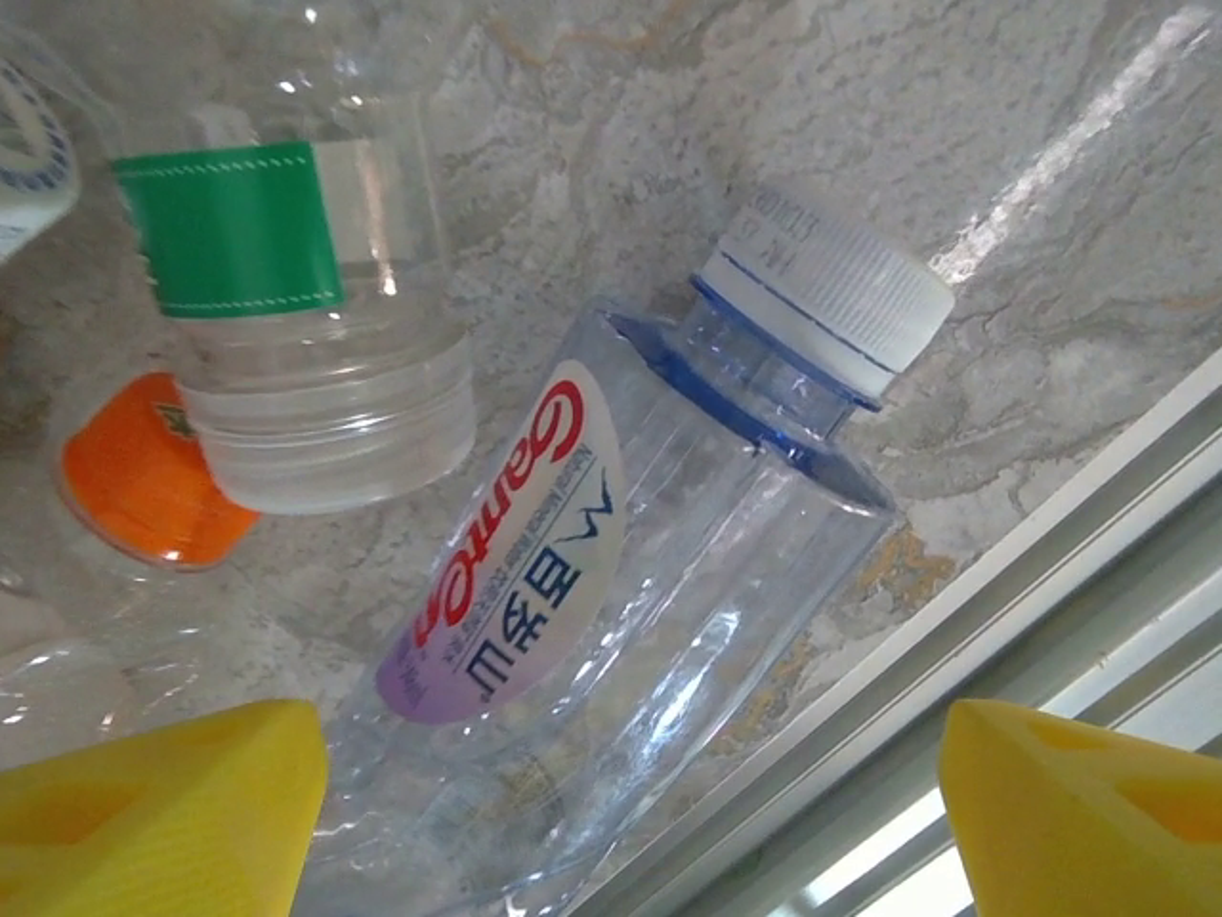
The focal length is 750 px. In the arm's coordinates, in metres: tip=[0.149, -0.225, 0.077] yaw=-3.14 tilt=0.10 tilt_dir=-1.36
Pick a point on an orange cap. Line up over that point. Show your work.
Orange cap: at (144, 470)
Spot straight below the gripper: (637, 524)
Gap right in the image: about -0.076 m
Gap up in the image: about 0.024 m
Image right, in the arm's axes = (cos(yaw), sin(yaw)) = (cos(-3.14), sin(-3.14)) = (-1.000, -0.002)
Image up, in the arm's axes = (-sin(yaw), cos(yaw)) = (0.002, -1.000)
Move = gap right * image right + gap up * image up = -0.076 * (-1.000, -0.002) + 0.024 * (0.002, -1.000) = (0.076, -0.024) m
Target = tip + move = (0.149, -0.225) + (0.076, -0.024) = (0.225, -0.249) m
Distance to move = sqrt(0.076^2 + (-0.024)^2) = 0.080 m
Lined up already (within 0.02 m)? 0.080 >= 0.02, so no
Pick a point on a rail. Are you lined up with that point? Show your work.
Rail: at (1070, 574)
Spot straight below the gripper: (637, 524)
Gap right in the image: about 0.094 m
Gap up in the image: about -0.015 m
Image right, in the arm's axes = (cos(yaw), sin(yaw)) = (cos(-3.14), sin(-3.14)) = (-1.000, -0.002)
Image up, in the arm's axes = (-sin(yaw), cos(yaw)) = (0.002, -1.000)
Move = gap right * image right + gap up * image up = 0.094 * (-1.000, -0.002) + (-0.015) * (0.002, -1.000) = (-0.094, 0.015) m
Target = tip + move = (0.149, -0.225) + (-0.094, 0.015) = (0.055, -0.210) m
Distance to move = sqrt((-0.094)^2 + 0.015^2) = 0.095 m
Lined up (within 0.02 m)? 0.095 >= 0.02, so no
